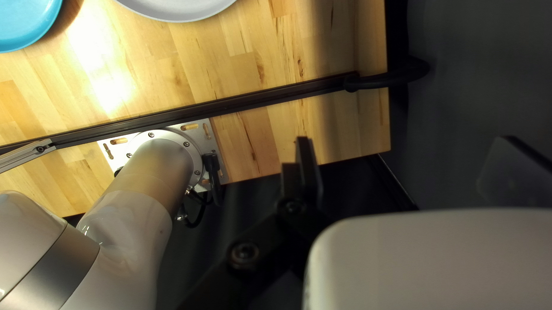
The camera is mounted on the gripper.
- What depth does the camera see point (x=427, y=54) at? Give it in mm. Answer in JSON.
- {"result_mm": 465}
- How far does point (x=260, y=166) sit from point (x=17, y=216)? Give it in mm. Answer in JSON.
- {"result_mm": 347}
- Give the 3D distance separating point (x=274, y=123) and point (x=520, y=59). Give it in mm. Answer in JSON.
- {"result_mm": 313}
